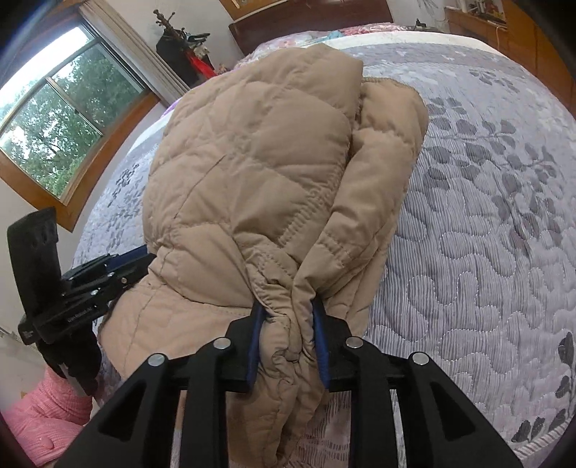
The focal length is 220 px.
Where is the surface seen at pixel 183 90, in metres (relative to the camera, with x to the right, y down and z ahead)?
(-1.045, -1.523, 1.595)

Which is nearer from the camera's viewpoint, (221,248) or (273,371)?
(273,371)

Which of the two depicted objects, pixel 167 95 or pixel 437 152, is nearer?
pixel 437 152

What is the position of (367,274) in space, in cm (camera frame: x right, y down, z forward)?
(4.3, 1.6, 11.7)

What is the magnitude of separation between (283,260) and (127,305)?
0.449 feet

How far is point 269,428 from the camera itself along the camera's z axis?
84 millimetres

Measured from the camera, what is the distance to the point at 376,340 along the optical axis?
0.125 metres

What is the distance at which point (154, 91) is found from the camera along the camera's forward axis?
4.561 ft

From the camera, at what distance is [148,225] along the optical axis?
16.8 cm

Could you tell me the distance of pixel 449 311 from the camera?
106 mm

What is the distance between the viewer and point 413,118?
0.104 metres

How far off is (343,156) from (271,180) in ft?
0.143

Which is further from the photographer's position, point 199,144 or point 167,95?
point 167,95

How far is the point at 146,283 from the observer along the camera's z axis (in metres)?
0.150

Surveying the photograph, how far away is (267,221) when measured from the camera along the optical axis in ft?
0.391

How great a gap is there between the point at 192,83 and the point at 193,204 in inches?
97.53

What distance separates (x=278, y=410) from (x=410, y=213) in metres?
0.155
